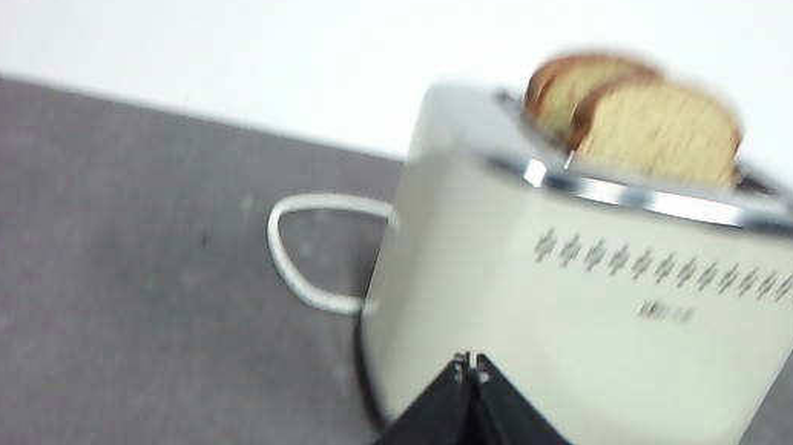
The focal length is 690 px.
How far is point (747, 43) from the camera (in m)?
0.89
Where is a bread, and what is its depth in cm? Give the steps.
Pixel: (658, 128)
Endpoints: (577, 107), (736, 147)
Span in pixels = √((736 - 577)² + (147 - 107)²) = 164 px
Actual span ≈ 9.3 cm
Distance from the camera = focal length · actual span / span in pixels = 690 · 9.3 / 164 = 39.1 cm
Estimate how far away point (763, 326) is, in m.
0.39
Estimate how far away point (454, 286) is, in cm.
34.4
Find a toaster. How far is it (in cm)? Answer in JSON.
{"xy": [640, 304], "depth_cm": 35.5}
